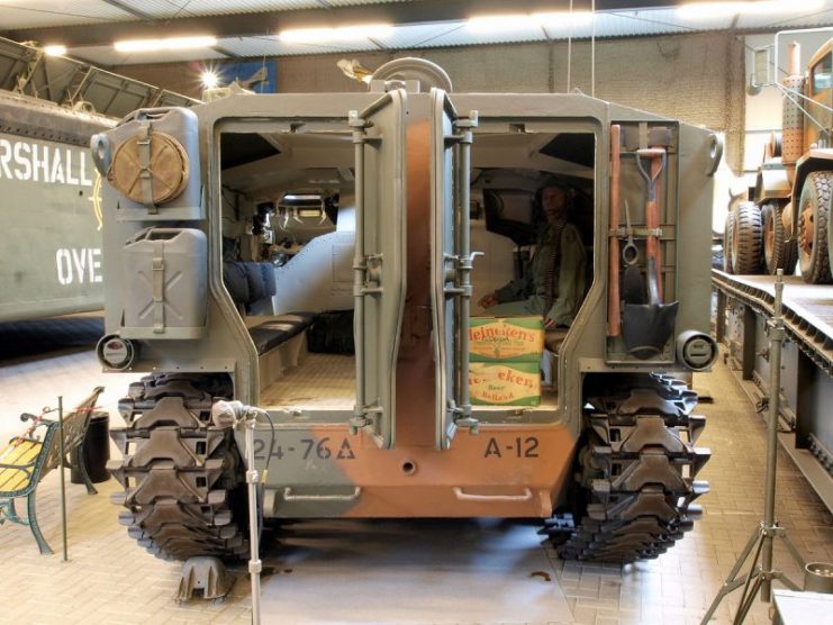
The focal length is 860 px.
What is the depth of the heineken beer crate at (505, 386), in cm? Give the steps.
Opposite edges: (469, 384), (541, 384)
Real size ~ 34.4 cm
Size in the image = 541 - 469 = 72 px
Depth = focal length * real size / size in the image = 860 * 34.4 / 72 = 410.9 cm
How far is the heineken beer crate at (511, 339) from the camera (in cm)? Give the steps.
Opposite edges: (469, 339), (543, 339)
Real size ~ 35.4 cm
Size in the image = 543 - 469 = 74 px
Depth = focal length * real size / size in the image = 860 * 35.4 / 74 = 411.4 cm
